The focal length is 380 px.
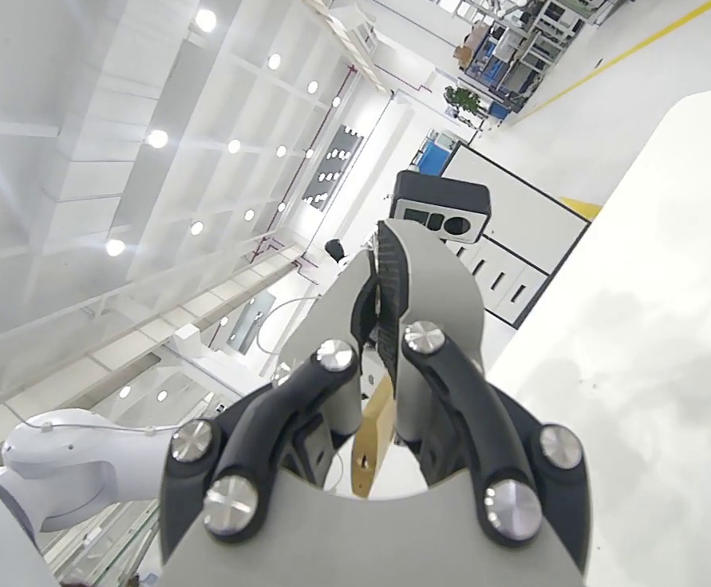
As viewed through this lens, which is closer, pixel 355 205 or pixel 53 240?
pixel 53 240

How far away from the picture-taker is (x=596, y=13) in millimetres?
3601

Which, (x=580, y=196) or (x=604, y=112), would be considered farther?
(x=604, y=112)

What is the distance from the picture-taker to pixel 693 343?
284mm

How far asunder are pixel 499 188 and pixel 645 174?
1.695 m

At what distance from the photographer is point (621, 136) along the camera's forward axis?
2.220 m

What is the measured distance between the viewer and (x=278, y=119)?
5459 mm

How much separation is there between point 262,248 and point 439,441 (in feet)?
23.197

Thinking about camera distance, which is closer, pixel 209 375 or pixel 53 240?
pixel 53 240

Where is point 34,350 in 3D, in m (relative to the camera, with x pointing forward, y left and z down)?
(4.029, 3.491, 0.630)

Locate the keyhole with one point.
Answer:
[365,460]

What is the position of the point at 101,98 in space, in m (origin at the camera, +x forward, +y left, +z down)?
(2.925, 2.149, -1.632)

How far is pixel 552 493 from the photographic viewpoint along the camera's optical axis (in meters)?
0.066

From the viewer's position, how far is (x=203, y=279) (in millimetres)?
6157

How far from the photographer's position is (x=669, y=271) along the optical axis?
1.128ft

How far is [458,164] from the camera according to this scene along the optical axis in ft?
6.664

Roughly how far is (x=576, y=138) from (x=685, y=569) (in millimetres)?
3493

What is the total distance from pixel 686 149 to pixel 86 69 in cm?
389.2
